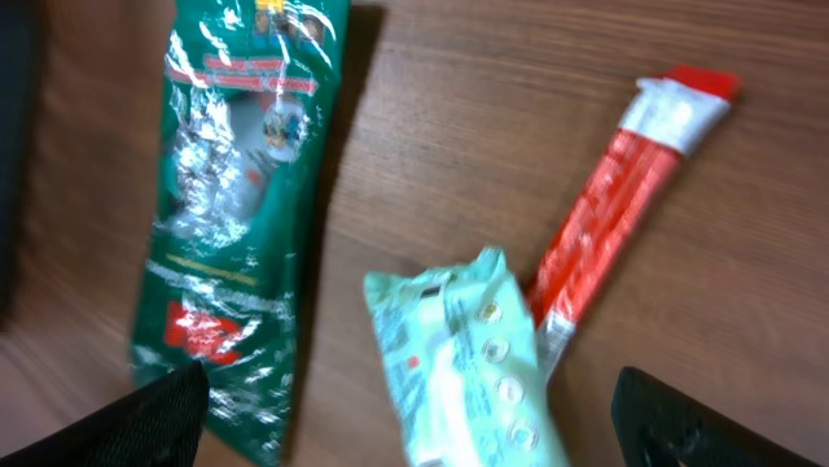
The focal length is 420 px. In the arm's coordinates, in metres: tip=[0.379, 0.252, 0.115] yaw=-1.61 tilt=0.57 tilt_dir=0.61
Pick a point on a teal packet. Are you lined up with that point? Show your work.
Teal packet: pixel (450, 313)
Spot straight below the gripper: (487, 318)
Error right in the picture ~ -0.016 m
Error up in the picture ~ 0.001 m
Picture right, in the arm's axes = (cos(yaw), sin(yaw)) = (cos(-1.61), sin(-1.61)) = (-0.039, -0.999)
Picture up, in the arm's axes = (-sin(yaw), cos(yaw)) = (0.999, -0.039)
Move = error right * picture right + error up * picture up = -0.016 * (-0.039, -0.999) + 0.001 * (0.999, -0.039) = (0.002, 0.016) m
New position = tip + move = (0.379, 0.252) + (0.002, 0.016) = (0.381, 0.268) m
Distance to move = sqrt(0.002**2 + 0.016**2) = 0.016 m
Lined up (within 0.02 m)? 0.016 < 0.02, so yes
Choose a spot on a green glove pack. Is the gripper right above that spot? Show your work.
Green glove pack: pixel (254, 52)
Spot straight below the gripper: (487, 318)
Error right in the picture ~ -0.139 m
Error up in the picture ~ 0.141 m
Picture right, in the arm's axes = (cos(yaw), sin(yaw)) = (cos(-1.61), sin(-1.61)) = (-0.039, -0.999)
Picture up, in the arm's axes = (-sin(yaw), cos(yaw)) = (0.999, -0.039)
Move = error right * picture right + error up * picture up = -0.139 * (-0.039, -0.999) + 0.141 * (0.999, -0.039) = (0.146, 0.133) m
New position = tip + move = (0.379, 0.252) + (0.146, 0.133) = (0.525, 0.385) m
Distance to move = sqrt(0.146**2 + 0.133**2) = 0.197 m
Lined up (within 0.02 m)? 0.197 >= 0.02, so no
